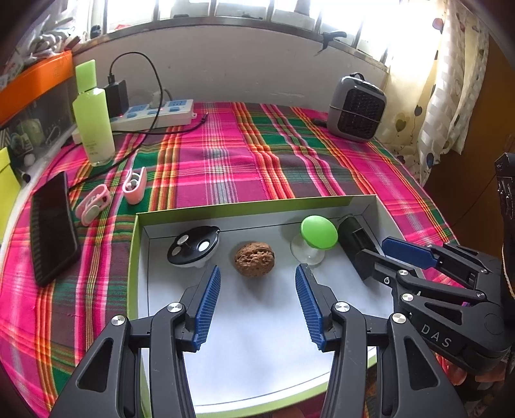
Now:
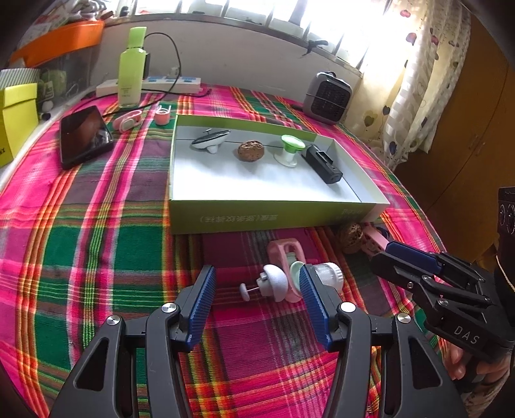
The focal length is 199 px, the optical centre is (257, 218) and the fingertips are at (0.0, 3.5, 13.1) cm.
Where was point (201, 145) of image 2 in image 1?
[180, 263]
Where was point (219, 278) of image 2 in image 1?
out of view
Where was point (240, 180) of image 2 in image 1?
[240, 320]
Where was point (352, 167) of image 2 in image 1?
[394, 232]
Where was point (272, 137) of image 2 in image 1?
[286, 214]
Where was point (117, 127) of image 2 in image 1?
[80, 219]
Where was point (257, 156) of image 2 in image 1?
[263, 273]
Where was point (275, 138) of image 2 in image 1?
[291, 215]
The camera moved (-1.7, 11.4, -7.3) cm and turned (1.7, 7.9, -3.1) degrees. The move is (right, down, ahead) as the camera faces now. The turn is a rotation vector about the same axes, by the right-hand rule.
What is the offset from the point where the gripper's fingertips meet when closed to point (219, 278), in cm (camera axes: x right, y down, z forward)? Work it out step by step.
In image 1: out of view, so can't triangulate
Depth ~ 13.0 cm
Right of the camera ~ -2.6 cm
Down from the camera ~ 4.1 cm
Offset = (right, down, depth) - fingertips = (-2.6, 4.1, 13.0) - (0.0, 3.5, 13.1) = (-2.6, 0.6, -0.1) cm
Between the fingers? maybe
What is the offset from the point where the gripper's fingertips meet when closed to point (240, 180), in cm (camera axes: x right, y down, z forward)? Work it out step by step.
In image 1: (240, 320)
Lens distortion: large, but it has little effect on this depth
Without the rotation = (240, 320) rotated by (-1.7, -7.9, 3.1) degrees = (205, 328)
Disparity in y = 328 - 180 = 148 px
Pixels from centre = 328 - 218 = 110 px
Depth = (focal length * move down - pixels from centre * move ahead) / disparity = (199 * 11.4 - 110 * (-7.3)) / 148 = (2268.6 - (-803)) / 148 = 3071.6 / 148 = 20.8 cm
Right of the camera = (x - centre x) * depth / focal length = (240 - 257) * 20.8 / 199 = -1.8 cm
Down from the camera = (y - centre y) * depth / focal length = (180 - 218) * 20.8 / 199 = -4.0 cm
Offset = (right, down, depth) - fingertips = (-1.8, -4.0, 20.8) - (0.0, 3.5, 13.1) = (-1.8, -7.5, 7.7) cm
Between the fingers? no
